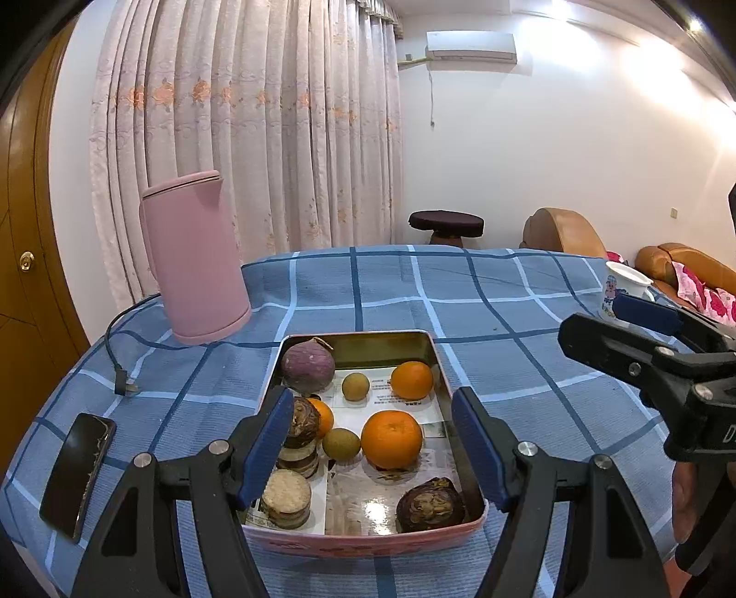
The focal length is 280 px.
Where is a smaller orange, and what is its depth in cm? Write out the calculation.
Position in the image: (412, 381)
Endpoints: (411, 361), (411, 399)
Span in pixels = 399 - 361 = 38 px
Real span ≈ 3.6 cm
Distance = focal length * real span / span in pixels = 280 * 3.6 / 38 = 26.5 cm
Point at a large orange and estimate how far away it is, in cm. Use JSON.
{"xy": [392, 434], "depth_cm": 18.6}
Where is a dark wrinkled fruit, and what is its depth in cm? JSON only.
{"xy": [433, 505], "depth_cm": 14.0}
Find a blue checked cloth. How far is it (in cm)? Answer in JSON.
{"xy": [494, 308], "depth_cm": 41.9}
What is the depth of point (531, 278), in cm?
47.1
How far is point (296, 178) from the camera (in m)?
1.294
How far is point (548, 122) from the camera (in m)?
1.669
